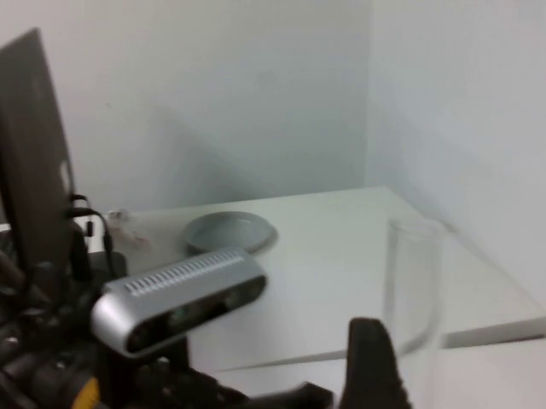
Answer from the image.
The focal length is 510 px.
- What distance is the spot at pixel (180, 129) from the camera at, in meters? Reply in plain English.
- From the lens, the spot at pixel (180, 129) is about 1.30 metres away.
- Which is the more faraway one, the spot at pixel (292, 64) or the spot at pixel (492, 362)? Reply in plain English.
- Between the spot at pixel (292, 64) and the spot at pixel (492, 362), the one lying at greater depth is the spot at pixel (292, 64).
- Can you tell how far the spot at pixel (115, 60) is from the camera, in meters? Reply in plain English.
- In camera coordinates, the spot at pixel (115, 60) has a depth of 1.23 metres.
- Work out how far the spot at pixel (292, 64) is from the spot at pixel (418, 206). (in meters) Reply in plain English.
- The distance from the spot at pixel (292, 64) to the spot at pixel (418, 206) is 0.46 metres.
